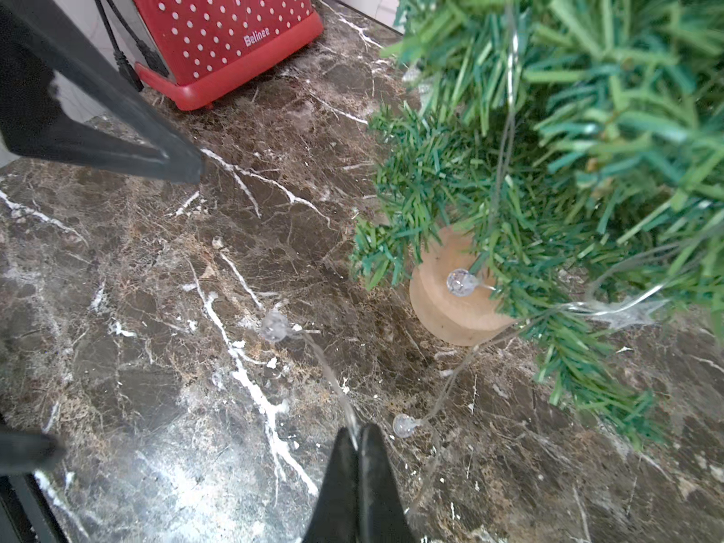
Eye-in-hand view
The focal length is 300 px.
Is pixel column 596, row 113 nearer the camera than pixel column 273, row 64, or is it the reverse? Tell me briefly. Pixel column 596, row 113 is nearer the lens.
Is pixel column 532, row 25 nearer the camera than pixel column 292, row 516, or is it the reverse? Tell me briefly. Pixel column 532, row 25 is nearer the lens.
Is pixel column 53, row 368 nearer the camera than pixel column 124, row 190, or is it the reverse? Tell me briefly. Pixel column 53, row 368 is nearer the lens.
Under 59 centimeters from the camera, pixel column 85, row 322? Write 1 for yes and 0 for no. 1
